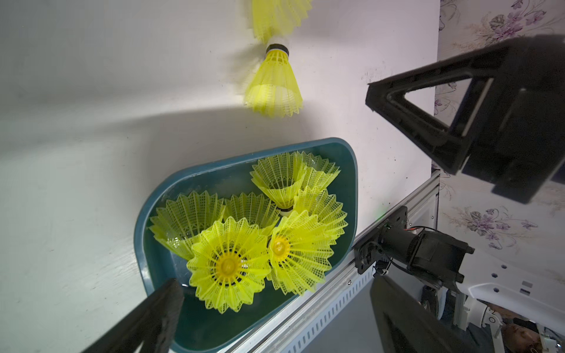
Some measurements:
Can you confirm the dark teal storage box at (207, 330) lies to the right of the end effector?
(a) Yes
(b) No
(b) No
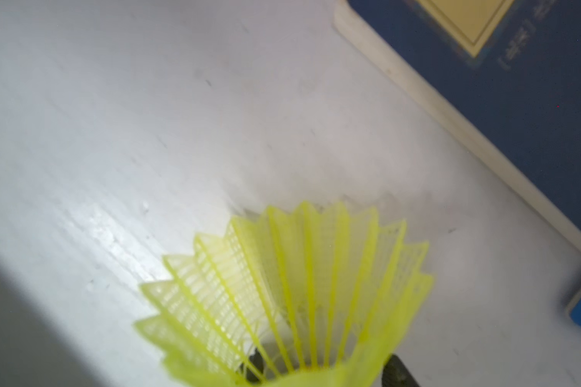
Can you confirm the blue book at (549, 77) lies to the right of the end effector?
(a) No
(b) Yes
(b) Yes
